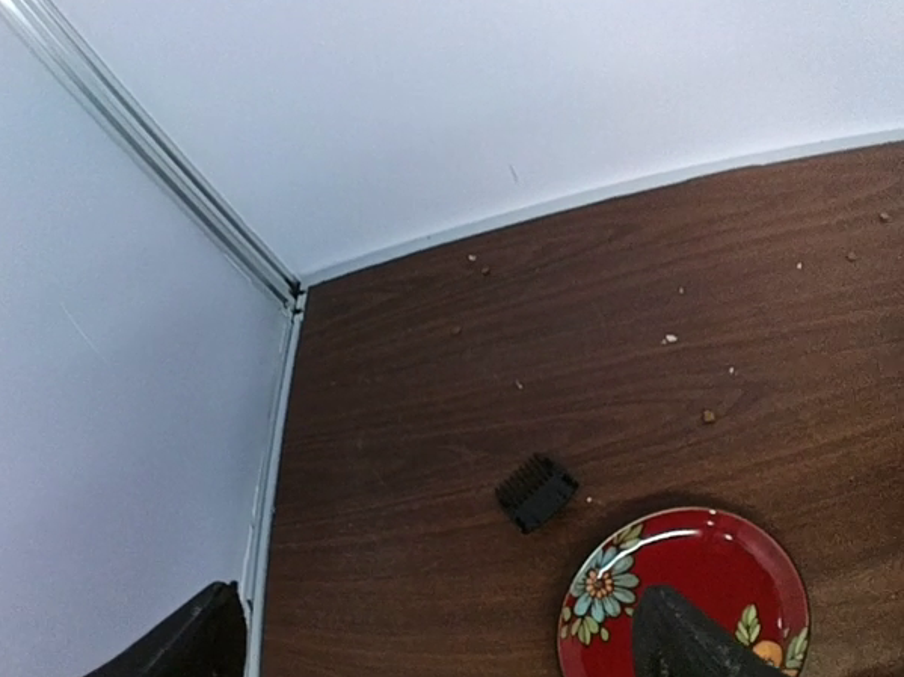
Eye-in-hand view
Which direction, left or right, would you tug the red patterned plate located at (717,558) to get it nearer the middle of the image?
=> left
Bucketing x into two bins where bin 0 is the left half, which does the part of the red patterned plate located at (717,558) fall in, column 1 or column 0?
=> column 1
